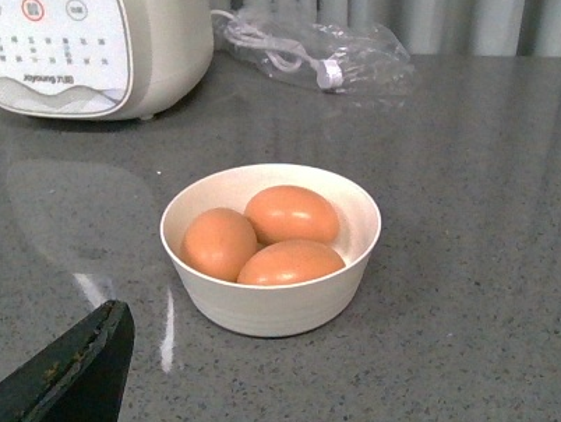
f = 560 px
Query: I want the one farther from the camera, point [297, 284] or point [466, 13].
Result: point [466, 13]
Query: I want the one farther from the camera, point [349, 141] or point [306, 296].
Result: point [349, 141]
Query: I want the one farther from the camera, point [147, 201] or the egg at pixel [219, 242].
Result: point [147, 201]
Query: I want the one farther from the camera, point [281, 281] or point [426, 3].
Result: point [426, 3]
